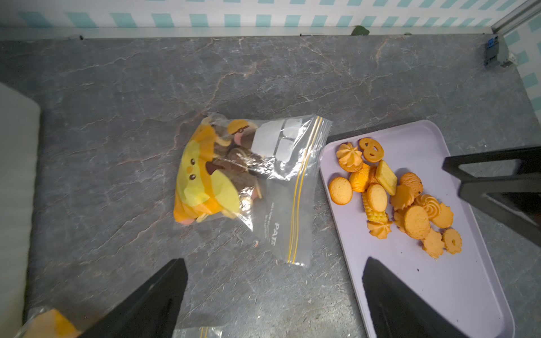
Input: I need the actual distance from the point at (131, 126) to the point at (192, 177), not the on-screen one. In inches, please.
Output: 5.5
Input: I need the actual distance from the point at (316, 259) to the point at (296, 170), not the on-screen one. In inches, please.
Output: 5.7
Input: I need the actual distance from the point at (396, 197) to the point at (266, 200), not the on-screen one. In inches, please.
Output: 9.3
Input: Depth of the point at (296, 170) from the viewer, in inches?
Output: 9.6
Input: I'd like the distance from the camera to the point at (192, 177). In inches, please.
Output: 8.8
